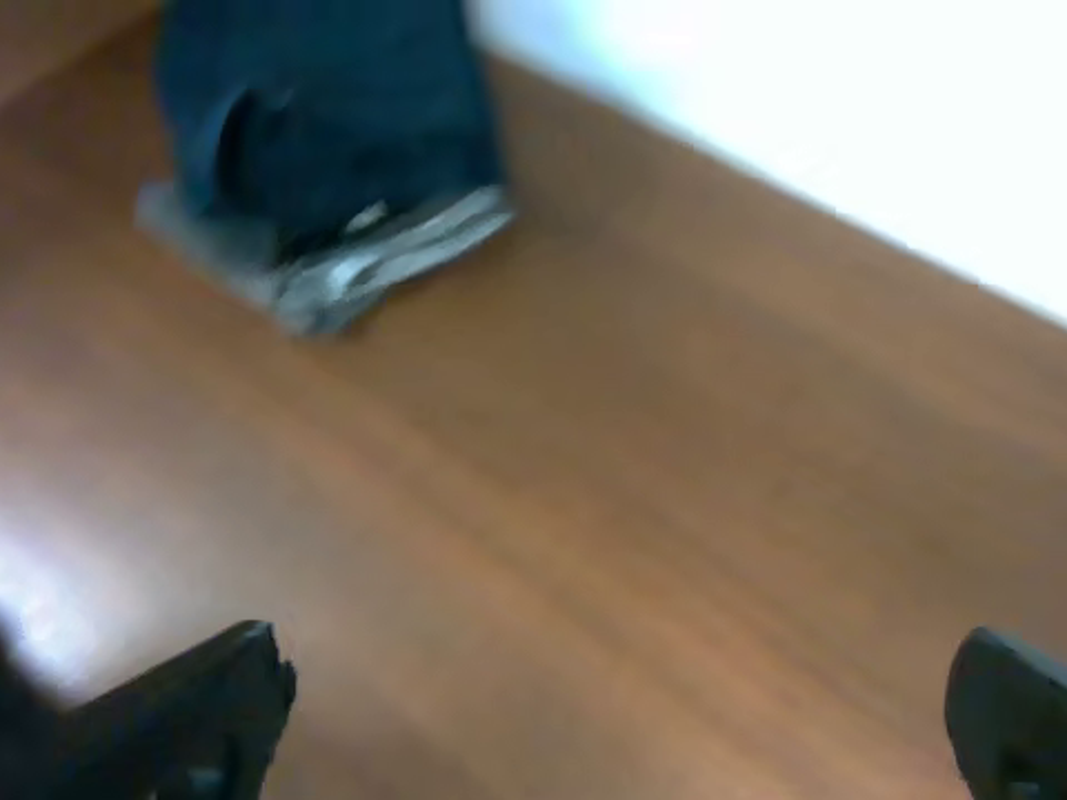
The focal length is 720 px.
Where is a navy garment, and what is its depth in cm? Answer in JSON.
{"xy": [323, 96], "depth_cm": 56.1}
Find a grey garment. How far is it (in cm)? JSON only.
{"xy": [318, 290], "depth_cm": 62.2}
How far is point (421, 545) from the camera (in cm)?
55.3
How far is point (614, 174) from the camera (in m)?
0.744
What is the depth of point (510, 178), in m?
0.739
